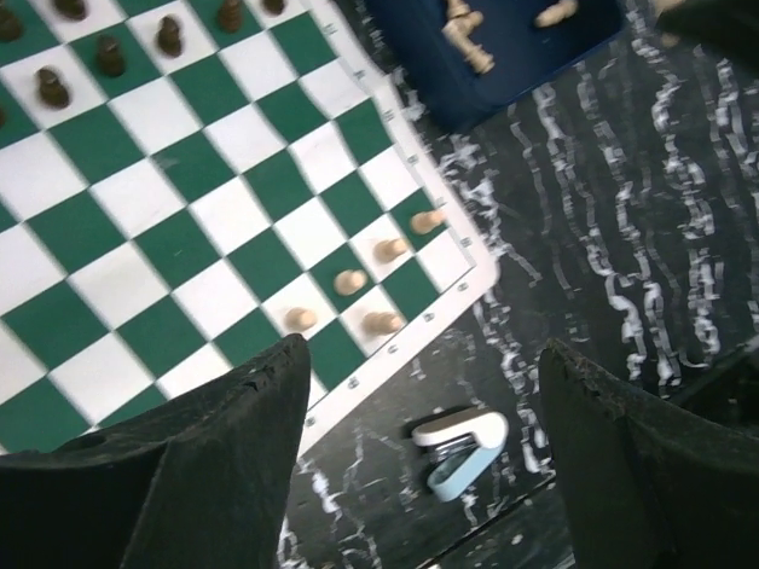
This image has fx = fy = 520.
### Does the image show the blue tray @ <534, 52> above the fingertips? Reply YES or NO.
YES

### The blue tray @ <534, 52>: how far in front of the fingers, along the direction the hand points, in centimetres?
36.6 centimetres

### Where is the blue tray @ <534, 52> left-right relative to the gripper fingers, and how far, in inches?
right: 3.7 inches

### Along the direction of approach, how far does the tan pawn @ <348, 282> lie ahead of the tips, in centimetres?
13.8 centimetres

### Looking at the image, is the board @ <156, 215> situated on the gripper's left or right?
left

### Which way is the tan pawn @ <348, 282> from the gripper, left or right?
left

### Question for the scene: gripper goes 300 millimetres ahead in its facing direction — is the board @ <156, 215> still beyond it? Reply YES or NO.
NO

